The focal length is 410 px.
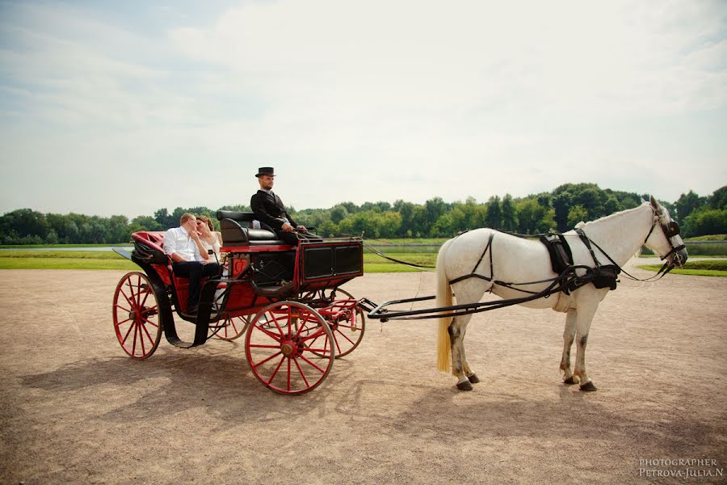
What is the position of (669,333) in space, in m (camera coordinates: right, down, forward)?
(6.19, 1.84, 8.33)

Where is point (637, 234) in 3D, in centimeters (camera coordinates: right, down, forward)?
(383, -11, 575)

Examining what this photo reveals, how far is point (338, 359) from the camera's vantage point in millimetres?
6902

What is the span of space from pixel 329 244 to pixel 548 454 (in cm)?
353

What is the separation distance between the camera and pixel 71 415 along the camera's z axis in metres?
4.60

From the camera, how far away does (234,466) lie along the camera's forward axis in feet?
11.7

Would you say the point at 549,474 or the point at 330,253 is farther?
the point at 330,253

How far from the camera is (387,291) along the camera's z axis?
48.1ft

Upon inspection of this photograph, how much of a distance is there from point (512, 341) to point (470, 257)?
3.27 metres

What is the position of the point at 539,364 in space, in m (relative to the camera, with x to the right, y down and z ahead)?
(2.77, 1.93, 6.49)

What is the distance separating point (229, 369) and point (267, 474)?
318cm

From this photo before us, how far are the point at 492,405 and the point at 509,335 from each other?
3836 millimetres

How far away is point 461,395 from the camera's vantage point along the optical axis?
207 inches

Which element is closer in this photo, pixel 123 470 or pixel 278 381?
pixel 123 470

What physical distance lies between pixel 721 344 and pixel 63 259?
1510 inches

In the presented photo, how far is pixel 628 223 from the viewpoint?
5773 mm

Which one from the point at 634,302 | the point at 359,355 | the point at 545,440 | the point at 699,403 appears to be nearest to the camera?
the point at 545,440

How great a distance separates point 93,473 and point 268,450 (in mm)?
1440

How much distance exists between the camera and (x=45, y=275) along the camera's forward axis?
65.5ft

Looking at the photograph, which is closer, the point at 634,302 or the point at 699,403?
the point at 699,403

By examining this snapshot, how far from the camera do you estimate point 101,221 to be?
188 ft

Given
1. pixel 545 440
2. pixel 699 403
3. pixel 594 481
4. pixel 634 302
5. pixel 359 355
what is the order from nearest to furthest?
pixel 594 481 → pixel 545 440 → pixel 699 403 → pixel 359 355 → pixel 634 302

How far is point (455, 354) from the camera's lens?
5523mm
